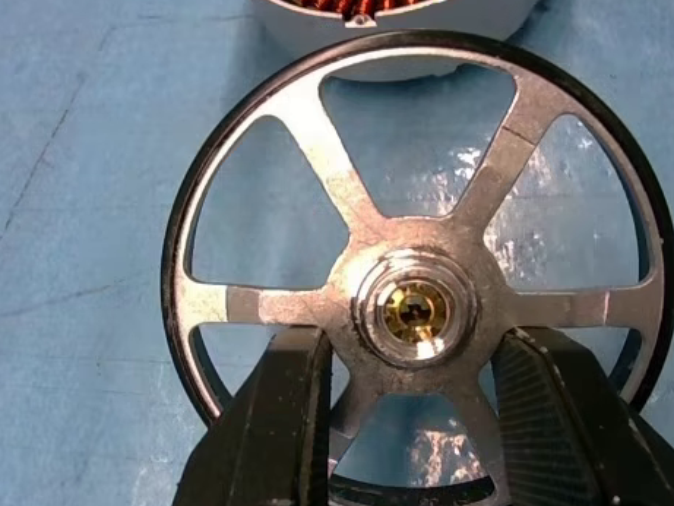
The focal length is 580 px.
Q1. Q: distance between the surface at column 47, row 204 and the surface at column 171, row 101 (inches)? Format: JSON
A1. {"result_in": 2.0}

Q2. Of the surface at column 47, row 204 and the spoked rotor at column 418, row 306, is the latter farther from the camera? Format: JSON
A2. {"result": false}

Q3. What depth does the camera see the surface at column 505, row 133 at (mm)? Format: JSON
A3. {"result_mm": 92}

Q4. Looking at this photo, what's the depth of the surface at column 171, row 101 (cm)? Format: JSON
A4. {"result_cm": 19.1}

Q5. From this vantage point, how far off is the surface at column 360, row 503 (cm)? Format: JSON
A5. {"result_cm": 11.9}

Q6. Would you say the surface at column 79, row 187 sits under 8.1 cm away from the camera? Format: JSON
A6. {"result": false}

